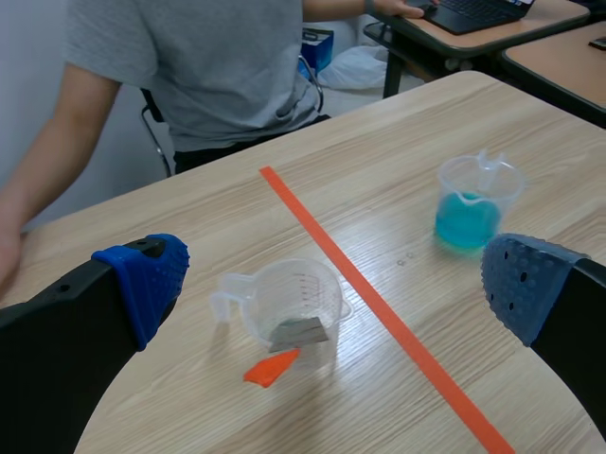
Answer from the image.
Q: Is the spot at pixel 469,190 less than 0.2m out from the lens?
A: Nope.
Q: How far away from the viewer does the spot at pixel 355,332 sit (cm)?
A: 40.4cm.
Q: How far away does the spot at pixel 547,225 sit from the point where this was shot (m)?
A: Around 0.491m.
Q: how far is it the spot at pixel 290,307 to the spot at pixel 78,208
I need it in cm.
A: That's roughly 72.6cm.
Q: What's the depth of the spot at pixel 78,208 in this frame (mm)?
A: Its depth is about 889mm.
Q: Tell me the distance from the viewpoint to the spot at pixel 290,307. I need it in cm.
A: I'd say 41.7cm.
